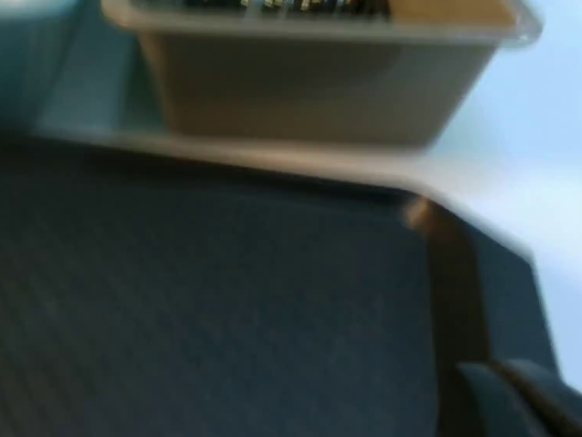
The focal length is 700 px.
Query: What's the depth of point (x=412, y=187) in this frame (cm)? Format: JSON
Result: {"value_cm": 38.5}
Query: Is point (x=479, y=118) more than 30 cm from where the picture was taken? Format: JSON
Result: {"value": true}
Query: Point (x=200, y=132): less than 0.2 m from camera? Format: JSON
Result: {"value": false}
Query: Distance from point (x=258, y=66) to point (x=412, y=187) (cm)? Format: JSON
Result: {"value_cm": 10.5}
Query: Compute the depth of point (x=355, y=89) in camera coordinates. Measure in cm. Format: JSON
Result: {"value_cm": 39.1}
